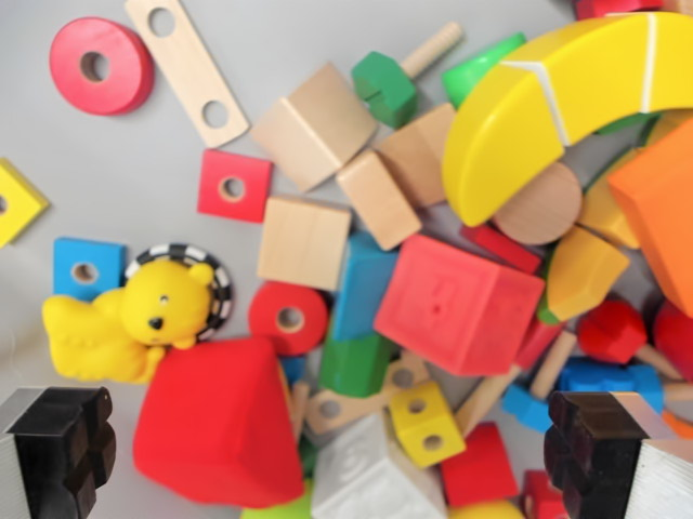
The camera sees the spot at 413,120 at a depth of 0.293 meters.
Going straight from the spot at 382,238 to the spot at 188,233 covers 0.114 meters.
The spot at 396,55 appears at a camera distance of 0.285 meters.
